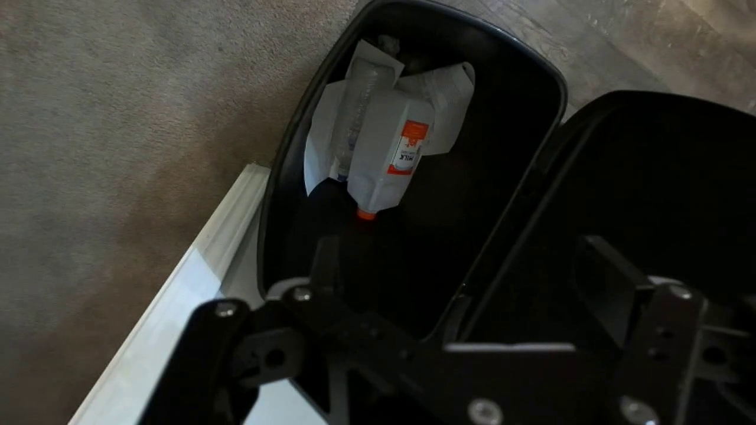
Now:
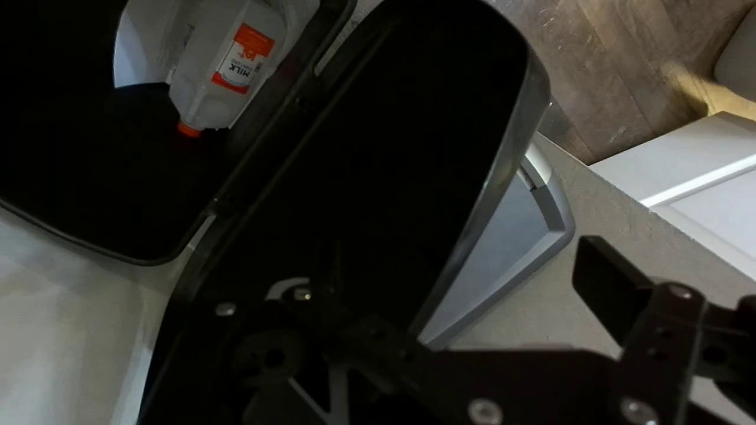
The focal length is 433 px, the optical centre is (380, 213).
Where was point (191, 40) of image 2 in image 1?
[359, 142]
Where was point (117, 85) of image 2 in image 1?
[308, 194]
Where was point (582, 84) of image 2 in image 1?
[700, 72]
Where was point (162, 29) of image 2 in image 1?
[327, 137]
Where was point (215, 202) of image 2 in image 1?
[464, 287]
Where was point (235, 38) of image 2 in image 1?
[402, 133]
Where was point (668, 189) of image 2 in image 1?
out of view
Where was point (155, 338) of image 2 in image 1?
hidden
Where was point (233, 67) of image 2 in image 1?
[402, 157]
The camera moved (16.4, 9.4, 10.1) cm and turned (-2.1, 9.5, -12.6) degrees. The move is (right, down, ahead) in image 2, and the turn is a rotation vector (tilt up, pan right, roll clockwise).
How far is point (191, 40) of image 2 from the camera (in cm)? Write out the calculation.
Match in image 1: (359, 142)
Lens distortion: small
Corrected for the turn = (359, 142) rotated by (2.1, -9.5, 12.6) degrees = (304, 113)
Disparity in x = 304 - 191 = 113 px
Pixels from centre = 304 - 380 = -76 px
Depth = (focal length × move right - pixels from centre × move ahead) / disparity = (433 × 16.4 - (-76) × 10.1) / 113 = (7101.2 - (-767.6)) / 113 = 7868.8 / 113 = 69.6 cm
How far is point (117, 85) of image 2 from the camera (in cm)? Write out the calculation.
Match in image 1: (308, 194)
Lens distortion: small
Corrected for the turn = (308, 194) rotated by (2.1, -9.5, 12.6) degrees = (240, 153)
Disparity in x = 240 - 117 = 123 px
Pixels from centre = 240 - 380 = -140 px
Depth = (focal length × move right - pixels from centre × move ahead) / disparity = (433 × 16.4 - (-140) × 10.1) / 123 = (7101.2 - (-1414)) / 123 = 8515.2 / 123 = 69.2 cm
